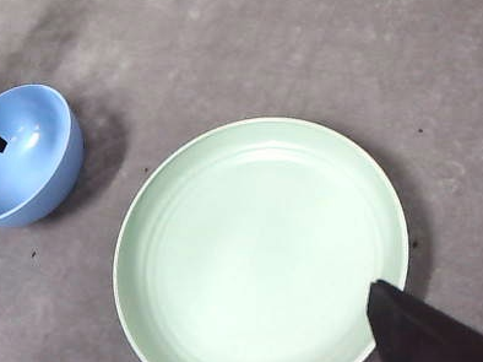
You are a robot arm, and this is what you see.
### How far is the green plate @ (258, 238) from the end effector fingertips?
10.5 inches.

### Compute the depth of the blue bowl @ (6, 189) in camera coordinates.
20.1 inches.

### Could you work out how far sideways the hand must move to line up with the blue bowl @ (6, 189)?
Left 5.9 inches.

